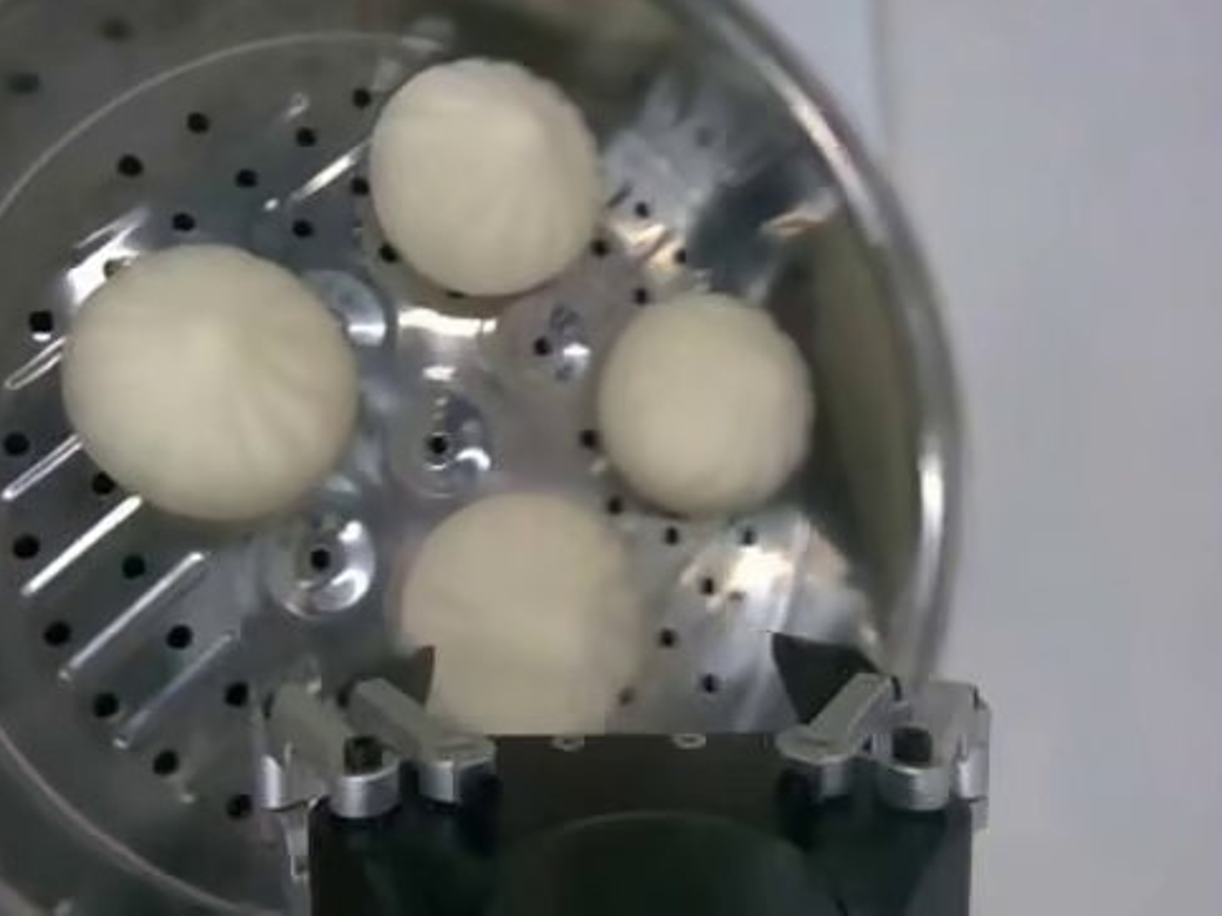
### Would you mind estimating how wide the buns at pixel (489, 175) is?
Somewhere near 7.2 centimetres.

### Tell me the distance between the camera and the buns at pixel (489, 175).
I'd estimate 24.8 centimetres.

